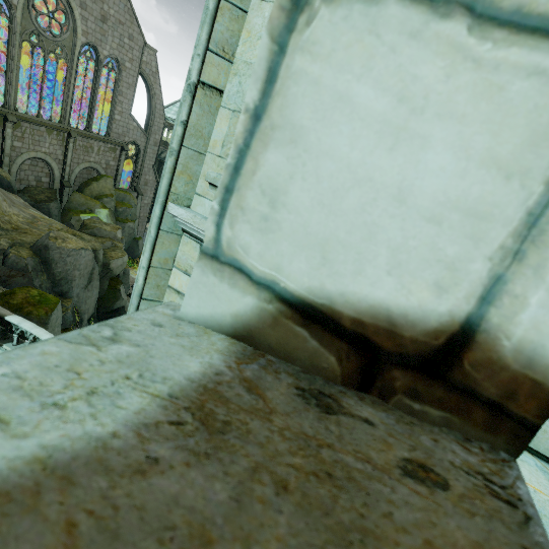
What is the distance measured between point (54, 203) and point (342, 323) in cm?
3302

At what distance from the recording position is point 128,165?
48145 mm

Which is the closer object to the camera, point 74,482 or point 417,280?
point 74,482

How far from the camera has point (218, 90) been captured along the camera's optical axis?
3.37 metres

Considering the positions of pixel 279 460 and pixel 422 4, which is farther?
pixel 422 4

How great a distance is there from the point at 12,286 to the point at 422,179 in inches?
776

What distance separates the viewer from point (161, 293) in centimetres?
406

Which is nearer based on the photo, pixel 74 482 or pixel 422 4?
pixel 74 482

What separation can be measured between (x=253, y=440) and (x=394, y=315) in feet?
0.84

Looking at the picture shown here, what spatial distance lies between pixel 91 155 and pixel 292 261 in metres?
37.9

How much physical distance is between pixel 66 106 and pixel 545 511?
3645 cm

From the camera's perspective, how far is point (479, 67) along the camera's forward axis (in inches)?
15.5

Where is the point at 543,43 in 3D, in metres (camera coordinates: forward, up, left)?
(0.37, 0.25, -0.29)

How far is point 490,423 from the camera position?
17.4 inches

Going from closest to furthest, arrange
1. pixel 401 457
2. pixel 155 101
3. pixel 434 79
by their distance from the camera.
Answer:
pixel 401 457, pixel 434 79, pixel 155 101

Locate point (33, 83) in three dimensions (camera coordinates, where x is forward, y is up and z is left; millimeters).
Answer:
(34436, 19402, 24635)

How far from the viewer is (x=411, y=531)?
0.29 meters

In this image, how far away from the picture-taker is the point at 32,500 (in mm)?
242

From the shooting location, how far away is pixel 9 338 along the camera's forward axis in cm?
1232

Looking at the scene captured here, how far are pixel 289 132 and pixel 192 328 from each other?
0.37 meters

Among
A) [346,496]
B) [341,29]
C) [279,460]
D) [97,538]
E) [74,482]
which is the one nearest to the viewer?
[97,538]

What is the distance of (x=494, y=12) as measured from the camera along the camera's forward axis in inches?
15.5

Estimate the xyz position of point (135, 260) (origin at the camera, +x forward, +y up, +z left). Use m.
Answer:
(35.75, 1.46, 15.27)
